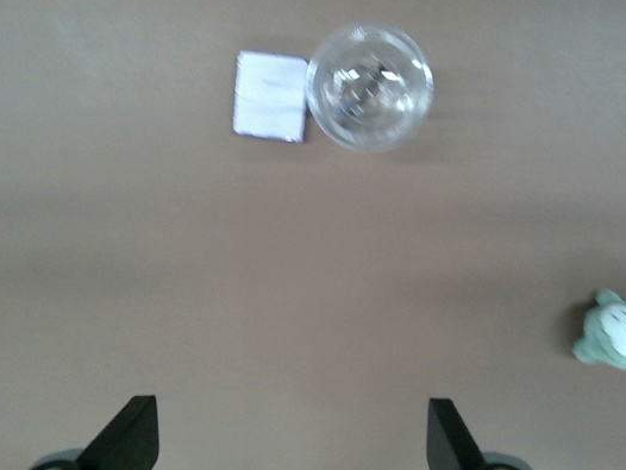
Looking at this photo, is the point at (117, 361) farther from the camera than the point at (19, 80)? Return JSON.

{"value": true}

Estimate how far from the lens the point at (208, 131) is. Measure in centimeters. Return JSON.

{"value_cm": 52.8}

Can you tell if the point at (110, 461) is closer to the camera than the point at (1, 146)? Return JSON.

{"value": true}

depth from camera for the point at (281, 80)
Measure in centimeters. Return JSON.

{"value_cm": 49.3}

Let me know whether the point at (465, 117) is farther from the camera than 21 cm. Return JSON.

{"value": true}

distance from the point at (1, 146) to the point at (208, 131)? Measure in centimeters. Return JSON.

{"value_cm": 24.6}

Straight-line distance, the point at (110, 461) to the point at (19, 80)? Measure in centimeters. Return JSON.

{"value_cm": 54.4}

